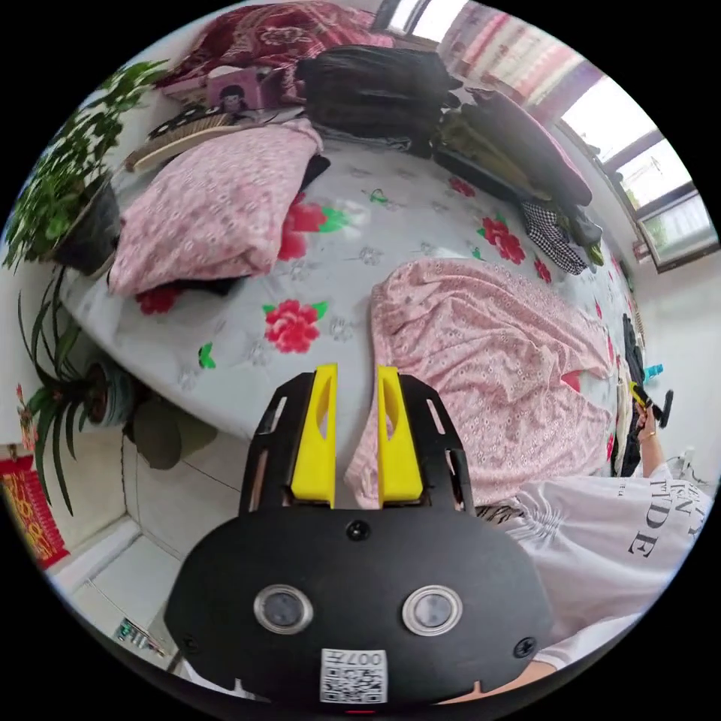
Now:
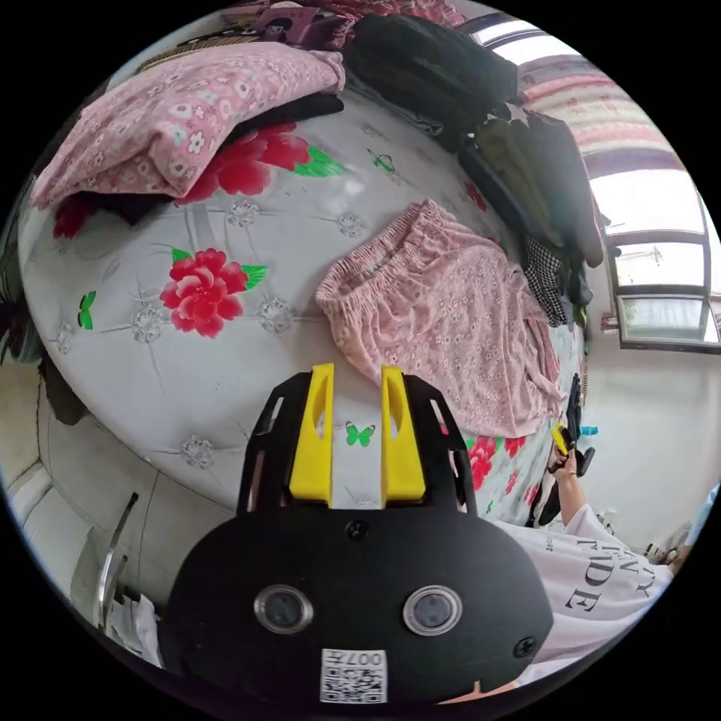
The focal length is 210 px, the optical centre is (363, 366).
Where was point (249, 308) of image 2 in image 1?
[324, 329]
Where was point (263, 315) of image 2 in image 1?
[333, 332]
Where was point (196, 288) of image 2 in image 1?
[287, 326]
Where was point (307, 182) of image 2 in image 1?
[331, 236]
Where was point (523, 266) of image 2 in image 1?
[527, 231]
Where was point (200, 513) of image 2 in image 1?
hidden
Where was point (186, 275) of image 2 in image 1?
[277, 319]
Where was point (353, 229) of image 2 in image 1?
[373, 259]
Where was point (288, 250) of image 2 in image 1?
[337, 287]
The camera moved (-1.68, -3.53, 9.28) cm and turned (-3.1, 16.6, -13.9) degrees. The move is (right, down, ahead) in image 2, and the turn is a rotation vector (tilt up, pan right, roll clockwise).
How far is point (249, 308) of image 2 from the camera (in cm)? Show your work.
In image 1: (324, 329)
Lens distortion: too large to triangulate
Depth by eye ≈ 16.5 cm
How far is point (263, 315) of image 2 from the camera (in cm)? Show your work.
In image 1: (333, 332)
Lens distortion: too large to triangulate
Depth by eye ≈ 17.1 cm
